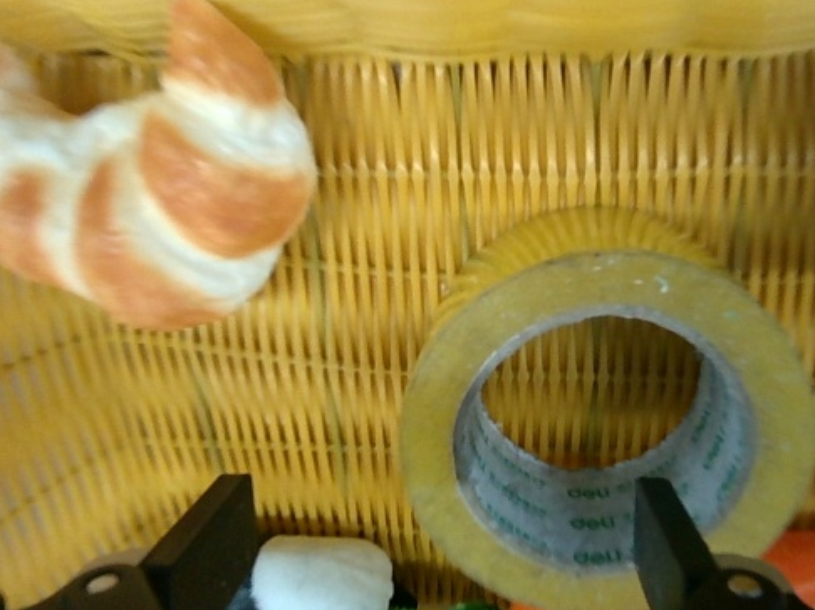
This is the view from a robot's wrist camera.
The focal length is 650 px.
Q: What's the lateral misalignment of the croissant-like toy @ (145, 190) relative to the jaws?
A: 73 mm left
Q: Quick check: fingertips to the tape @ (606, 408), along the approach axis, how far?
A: About 62 mm
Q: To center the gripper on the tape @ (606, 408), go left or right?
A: Right
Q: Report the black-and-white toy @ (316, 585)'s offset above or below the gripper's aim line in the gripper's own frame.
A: 51 mm down
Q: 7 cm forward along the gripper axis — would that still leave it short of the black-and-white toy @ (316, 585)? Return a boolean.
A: False
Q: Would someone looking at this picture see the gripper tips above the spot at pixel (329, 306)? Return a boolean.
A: False
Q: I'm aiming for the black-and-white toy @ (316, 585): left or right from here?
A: Left
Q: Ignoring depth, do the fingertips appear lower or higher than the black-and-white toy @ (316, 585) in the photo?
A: Higher
